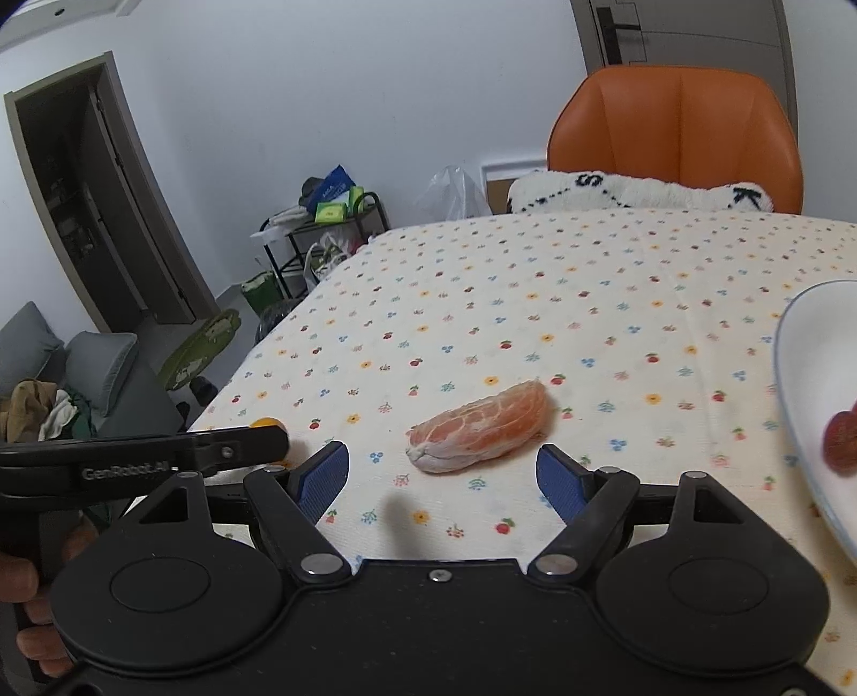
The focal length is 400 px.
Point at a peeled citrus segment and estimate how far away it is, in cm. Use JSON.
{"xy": [480, 426], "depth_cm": 17.2}
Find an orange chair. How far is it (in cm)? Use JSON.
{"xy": [678, 134], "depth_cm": 55.0}
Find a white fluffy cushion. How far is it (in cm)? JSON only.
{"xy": [638, 193], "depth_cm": 55.7}
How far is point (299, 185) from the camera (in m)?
1.856
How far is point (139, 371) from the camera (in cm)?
119.1
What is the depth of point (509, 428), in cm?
17.2
